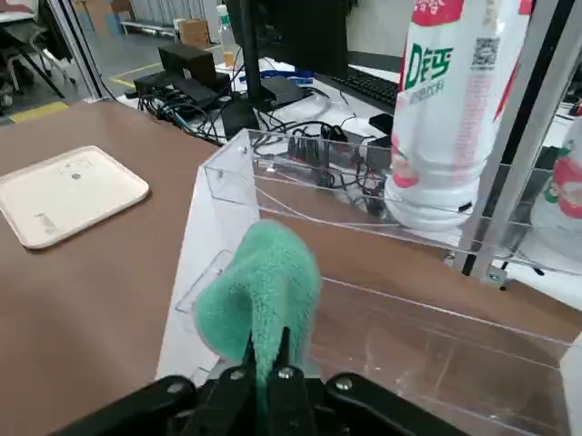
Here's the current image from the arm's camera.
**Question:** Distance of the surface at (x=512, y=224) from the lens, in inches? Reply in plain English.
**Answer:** Along the camera's viewing axis, the surface at (x=512, y=224) is 10.3 inches out.

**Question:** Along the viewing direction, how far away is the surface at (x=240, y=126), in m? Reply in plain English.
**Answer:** In this image, the depth of the surface at (x=240, y=126) is roughly 0.814 meters.

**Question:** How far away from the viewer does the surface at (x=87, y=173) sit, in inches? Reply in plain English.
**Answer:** Looking through the camera, the surface at (x=87, y=173) is about 28.2 inches away.

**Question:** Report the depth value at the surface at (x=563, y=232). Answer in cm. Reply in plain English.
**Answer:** The surface at (x=563, y=232) sits 22.1 centimeters from the camera.

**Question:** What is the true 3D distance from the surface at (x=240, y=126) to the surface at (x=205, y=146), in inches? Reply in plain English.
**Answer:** The direct distance between the surface at (x=240, y=126) and the surface at (x=205, y=146) works out to 3.7 inches.

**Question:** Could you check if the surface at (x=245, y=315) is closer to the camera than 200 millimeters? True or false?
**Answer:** true

